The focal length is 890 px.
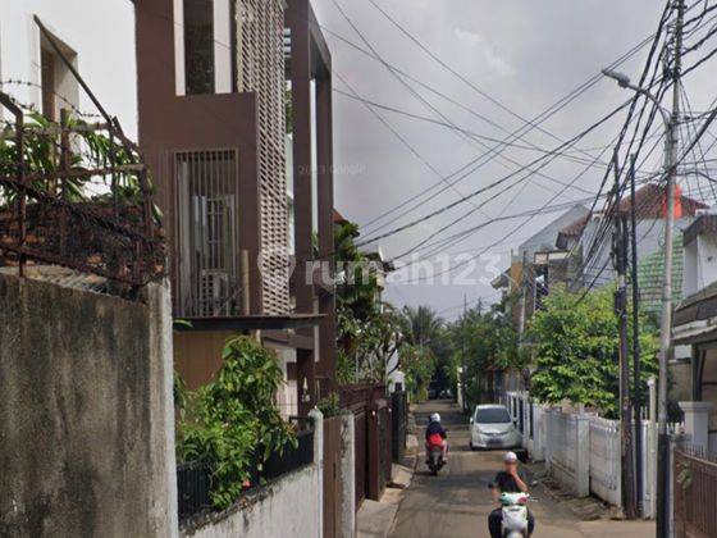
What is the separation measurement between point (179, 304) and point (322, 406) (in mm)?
4055

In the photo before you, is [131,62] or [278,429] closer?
[278,429]

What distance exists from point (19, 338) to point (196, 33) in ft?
32.9

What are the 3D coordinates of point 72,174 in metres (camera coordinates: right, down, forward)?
(-1.64, -0.54, 5.14)

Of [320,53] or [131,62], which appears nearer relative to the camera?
[131,62]

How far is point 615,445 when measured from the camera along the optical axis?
51.0 ft

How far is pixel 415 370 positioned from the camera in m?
44.2

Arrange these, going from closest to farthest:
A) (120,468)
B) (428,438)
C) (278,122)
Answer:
(120,468), (278,122), (428,438)

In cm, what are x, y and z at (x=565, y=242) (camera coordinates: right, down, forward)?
(1001, -127, 4272)

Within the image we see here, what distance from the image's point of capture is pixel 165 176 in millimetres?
11294

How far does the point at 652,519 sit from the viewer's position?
1451 centimetres

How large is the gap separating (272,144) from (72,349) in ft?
28.4

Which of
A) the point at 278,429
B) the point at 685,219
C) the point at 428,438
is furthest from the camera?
the point at 685,219

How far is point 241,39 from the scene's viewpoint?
487 inches

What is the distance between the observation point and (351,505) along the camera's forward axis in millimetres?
13490

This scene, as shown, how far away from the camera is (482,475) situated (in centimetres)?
2279

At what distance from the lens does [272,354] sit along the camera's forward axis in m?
8.94

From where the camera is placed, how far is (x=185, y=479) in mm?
6460

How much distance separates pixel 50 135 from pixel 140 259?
95cm

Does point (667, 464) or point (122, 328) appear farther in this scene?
point (667, 464)

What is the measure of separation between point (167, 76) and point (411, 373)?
112ft

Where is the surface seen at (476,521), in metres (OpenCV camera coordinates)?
(2.00, 4.27, 14.94)

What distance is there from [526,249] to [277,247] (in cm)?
4408
